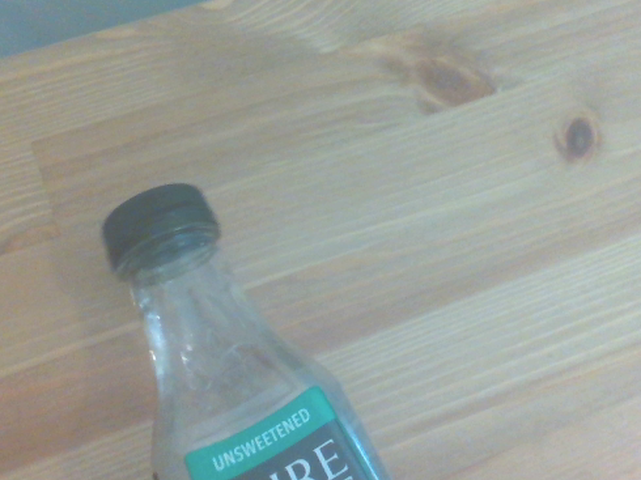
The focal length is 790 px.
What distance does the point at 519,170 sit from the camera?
1.077 feet

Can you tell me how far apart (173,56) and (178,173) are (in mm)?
52

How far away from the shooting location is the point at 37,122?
0.31 meters

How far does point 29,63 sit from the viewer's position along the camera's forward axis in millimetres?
320

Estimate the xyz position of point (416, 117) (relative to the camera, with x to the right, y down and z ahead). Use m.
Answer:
(0.040, -0.052, 0.331)

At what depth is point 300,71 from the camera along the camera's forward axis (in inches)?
13.06

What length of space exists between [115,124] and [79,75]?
2.6 cm

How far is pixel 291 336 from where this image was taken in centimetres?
29.9

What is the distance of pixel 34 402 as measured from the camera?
285 mm

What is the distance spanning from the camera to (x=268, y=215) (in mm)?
312

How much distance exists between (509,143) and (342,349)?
11.3 centimetres

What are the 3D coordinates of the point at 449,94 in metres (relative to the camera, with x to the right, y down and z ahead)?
(0.054, -0.062, 0.335)

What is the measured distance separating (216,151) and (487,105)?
11.6cm

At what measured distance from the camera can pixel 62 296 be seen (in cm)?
29.7

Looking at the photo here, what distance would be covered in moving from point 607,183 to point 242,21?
0.17 metres

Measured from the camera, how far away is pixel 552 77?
0.34 metres

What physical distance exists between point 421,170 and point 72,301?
0.15 m

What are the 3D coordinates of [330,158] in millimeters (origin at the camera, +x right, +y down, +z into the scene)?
(4, -33, 322)
